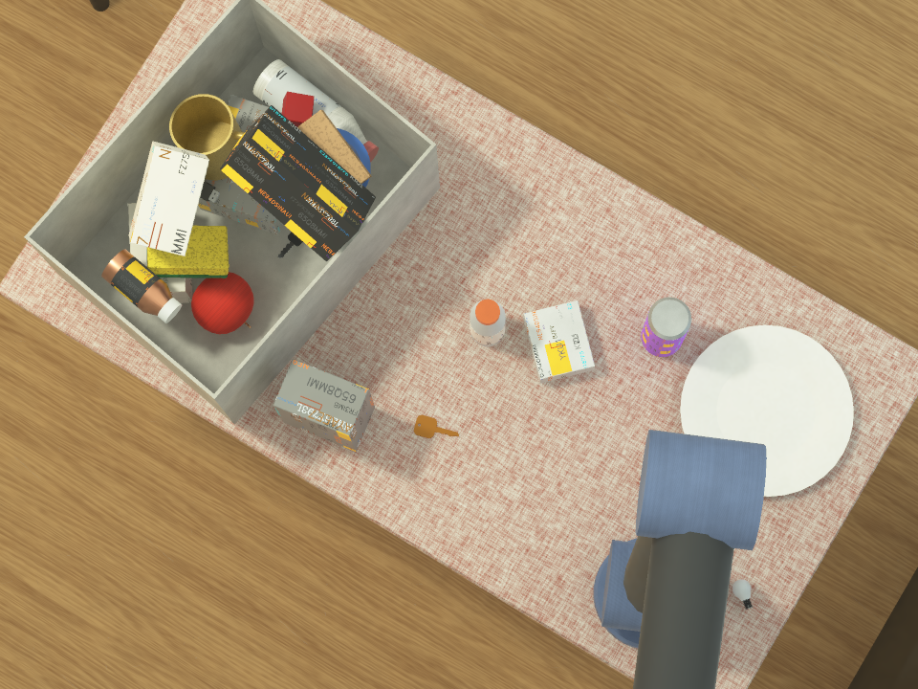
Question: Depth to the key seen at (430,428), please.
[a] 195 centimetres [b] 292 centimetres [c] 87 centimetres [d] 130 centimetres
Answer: [b]

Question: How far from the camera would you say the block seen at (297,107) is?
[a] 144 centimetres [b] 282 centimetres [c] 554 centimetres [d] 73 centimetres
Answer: [b]

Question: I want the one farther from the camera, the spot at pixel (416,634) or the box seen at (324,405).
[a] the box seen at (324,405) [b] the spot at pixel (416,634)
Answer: [b]

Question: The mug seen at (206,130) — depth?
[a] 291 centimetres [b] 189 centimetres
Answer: [a]

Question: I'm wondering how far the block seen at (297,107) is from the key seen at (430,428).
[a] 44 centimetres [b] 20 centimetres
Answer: [a]

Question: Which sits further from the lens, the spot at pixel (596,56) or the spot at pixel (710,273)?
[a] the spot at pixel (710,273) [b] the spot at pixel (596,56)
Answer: [b]

